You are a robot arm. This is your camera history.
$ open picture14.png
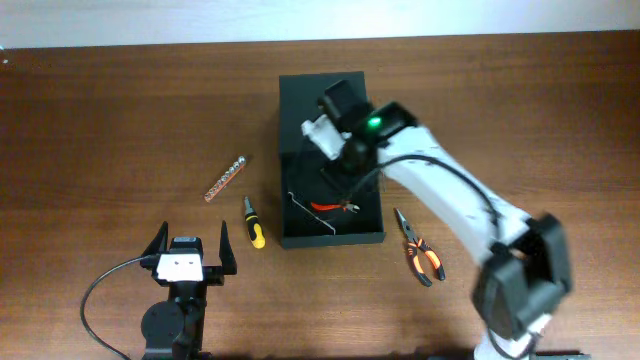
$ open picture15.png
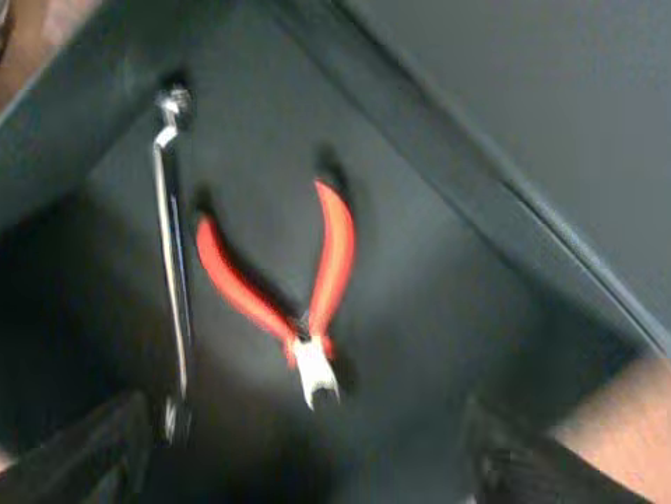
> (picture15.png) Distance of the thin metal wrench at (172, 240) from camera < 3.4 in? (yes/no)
no
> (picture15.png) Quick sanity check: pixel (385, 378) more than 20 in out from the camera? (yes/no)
no
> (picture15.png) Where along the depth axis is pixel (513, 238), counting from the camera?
approximately 6.8 in
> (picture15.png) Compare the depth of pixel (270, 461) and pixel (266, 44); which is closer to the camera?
pixel (266, 44)
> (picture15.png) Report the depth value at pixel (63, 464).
approximately 2.5 in
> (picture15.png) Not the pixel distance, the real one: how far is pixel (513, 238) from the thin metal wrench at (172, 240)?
approximately 5.8 in
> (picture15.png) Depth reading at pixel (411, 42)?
approximately 5.0 in
